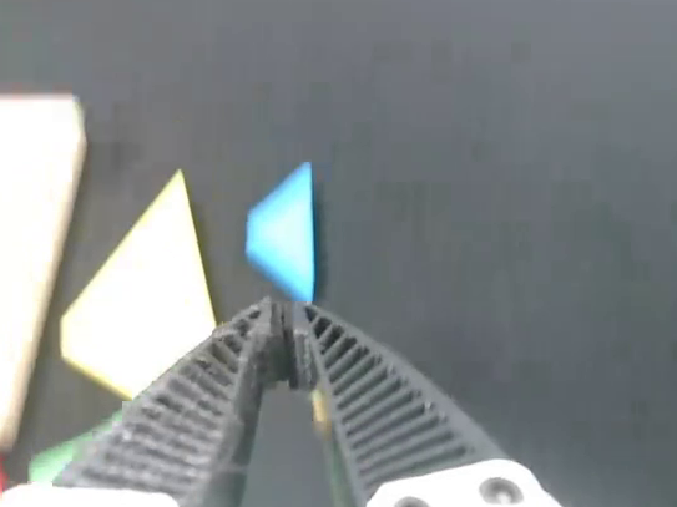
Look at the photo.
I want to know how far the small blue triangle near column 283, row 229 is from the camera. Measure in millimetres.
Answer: 208mm
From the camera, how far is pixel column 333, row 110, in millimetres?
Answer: 252mm
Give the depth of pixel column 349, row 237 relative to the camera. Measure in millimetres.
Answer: 218mm
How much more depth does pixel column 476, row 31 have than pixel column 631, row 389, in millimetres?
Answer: 90mm
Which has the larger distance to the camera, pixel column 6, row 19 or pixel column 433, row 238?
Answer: Pixel column 6, row 19
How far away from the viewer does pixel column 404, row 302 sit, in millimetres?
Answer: 205mm
